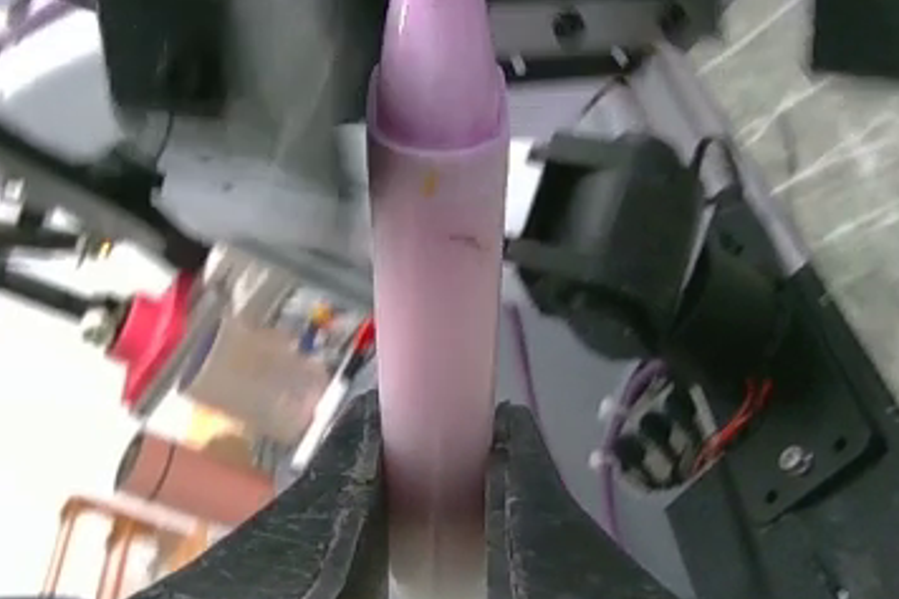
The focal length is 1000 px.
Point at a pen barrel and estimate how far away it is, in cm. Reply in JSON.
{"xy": [435, 200], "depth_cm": 9.7}
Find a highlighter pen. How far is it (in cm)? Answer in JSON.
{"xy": [440, 125], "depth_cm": 9.2}
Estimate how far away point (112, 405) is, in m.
2.674
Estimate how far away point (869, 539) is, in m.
0.406
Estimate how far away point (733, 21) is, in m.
0.650
